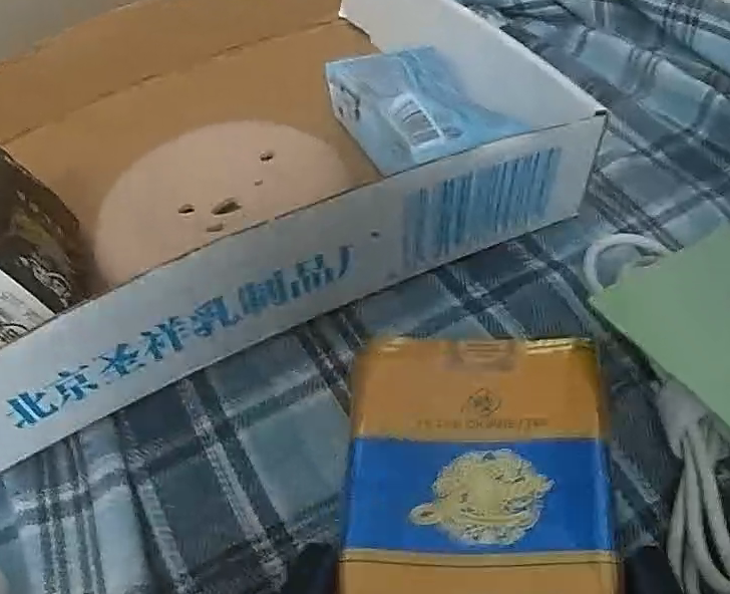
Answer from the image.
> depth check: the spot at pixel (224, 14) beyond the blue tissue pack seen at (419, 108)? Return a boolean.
True
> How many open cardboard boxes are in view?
Just one
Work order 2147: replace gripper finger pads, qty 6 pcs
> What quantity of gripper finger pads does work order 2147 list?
It lists 6 pcs.
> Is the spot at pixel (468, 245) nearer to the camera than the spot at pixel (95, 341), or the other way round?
The spot at pixel (95, 341).
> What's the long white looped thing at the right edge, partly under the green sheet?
A white cable
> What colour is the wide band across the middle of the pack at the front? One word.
Blue
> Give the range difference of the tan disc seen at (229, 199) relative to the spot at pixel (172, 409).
About 27 millimeters.
